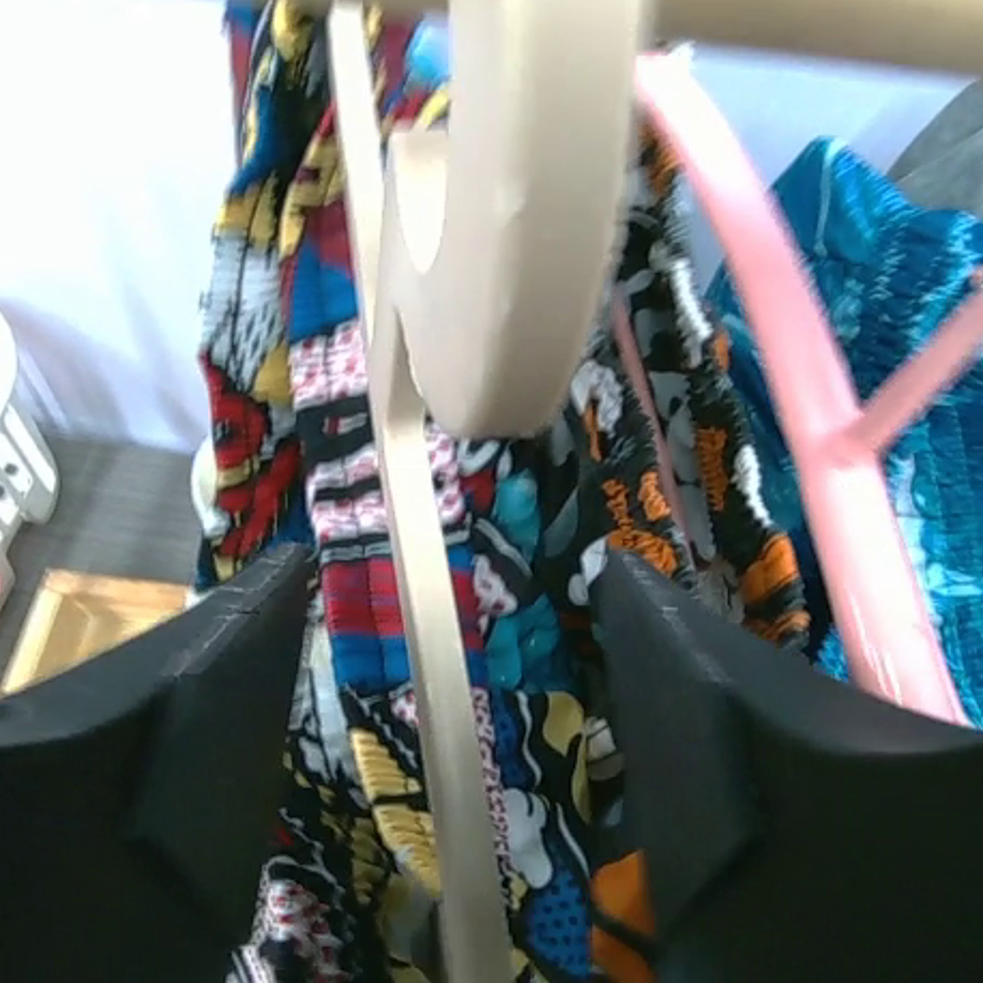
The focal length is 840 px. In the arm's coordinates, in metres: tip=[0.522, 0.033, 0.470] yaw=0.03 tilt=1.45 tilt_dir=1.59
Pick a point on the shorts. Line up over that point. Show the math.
Shorts: at (327, 426)
Spot straight below the gripper: (453, 568)
Gap right in the image: about -0.029 m
Gap up in the image: about 0.054 m
Image right, in the arm's axes = (cos(yaw), sin(yaw)) = (cos(0.03), sin(0.03)) = (1.000, 0.030)
Image up, in the arm's axes = (-sin(yaw), cos(yaw)) = (-0.030, 1.000)
Move = gap right * image right + gap up * image up = -0.029 * (1.000, 0.030) + 0.054 * (-0.030, 1.000) = (-0.031, 0.053) m
Goal = tip + move = (0.522, 0.033) + (-0.031, 0.053) = (0.491, 0.086) m
Distance to move = sqrt((-0.031)^2 + 0.053^2) = 0.061 m
Lined up already (within 0.02 m)? 0.061 >= 0.02, so no
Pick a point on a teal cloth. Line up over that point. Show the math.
Teal cloth: at (939, 447)
Spot straight below the gripper: (453, 568)
Gap right in the image: about 0.159 m
Gap up in the image: about 0.085 m
Image right, in the arm's axes = (cos(yaw), sin(yaw)) = (cos(0.03), sin(0.03)) = (1.000, 0.030)
Image up, in the arm's axes = (-sin(yaw), cos(yaw)) = (-0.030, 1.000)
Move = gap right * image right + gap up * image up = 0.159 * (1.000, 0.030) + 0.085 * (-0.030, 1.000) = (0.156, 0.090) m
Goal = tip + move = (0.522, 0.033) + (0.156, 0.090) = (0.678, 0.123) m
Distance to move = sqrt(0.156^2 + 0.090^2) = 0.180 m
Lined up already (within 0.02 m)? 0.180 >= 0.02, so no
